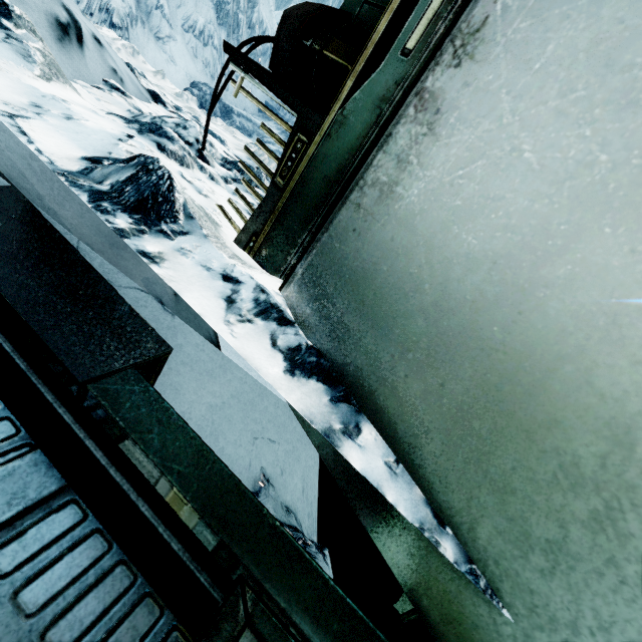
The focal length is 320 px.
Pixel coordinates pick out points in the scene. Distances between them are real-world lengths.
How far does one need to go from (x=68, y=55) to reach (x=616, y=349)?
3885 mm

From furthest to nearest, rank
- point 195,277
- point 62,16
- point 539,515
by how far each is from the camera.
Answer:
point 62,16 → point 195,277 → point 539,515

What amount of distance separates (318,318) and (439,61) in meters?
0.82

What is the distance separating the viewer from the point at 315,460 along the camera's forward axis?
2912mm

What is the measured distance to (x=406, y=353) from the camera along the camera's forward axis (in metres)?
0.92

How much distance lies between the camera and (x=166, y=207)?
45.8 inches

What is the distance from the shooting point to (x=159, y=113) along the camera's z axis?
151 inches

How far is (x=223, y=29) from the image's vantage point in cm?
1927

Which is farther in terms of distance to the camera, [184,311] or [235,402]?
[184,311]

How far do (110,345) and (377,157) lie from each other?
3.27ft

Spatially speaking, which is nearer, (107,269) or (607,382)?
(607,382)

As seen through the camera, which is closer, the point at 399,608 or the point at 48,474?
the point at 48,474

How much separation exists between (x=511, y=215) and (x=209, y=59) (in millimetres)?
24696

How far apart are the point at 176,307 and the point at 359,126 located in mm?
2031

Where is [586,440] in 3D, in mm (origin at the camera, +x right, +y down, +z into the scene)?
(554, 250, 670)

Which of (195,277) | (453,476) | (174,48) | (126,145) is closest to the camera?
(453,476)

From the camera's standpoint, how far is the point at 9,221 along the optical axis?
1.11m

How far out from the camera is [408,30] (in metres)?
1.04

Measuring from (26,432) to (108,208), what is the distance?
706 millimetres

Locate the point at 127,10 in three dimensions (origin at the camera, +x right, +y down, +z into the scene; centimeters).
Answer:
(-869, -1397, 1445)

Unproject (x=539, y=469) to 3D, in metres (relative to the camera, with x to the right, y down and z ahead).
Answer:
(0.49, 0.33, 0.72)

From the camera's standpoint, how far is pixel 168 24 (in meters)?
16.7

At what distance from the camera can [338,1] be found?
35875 mm
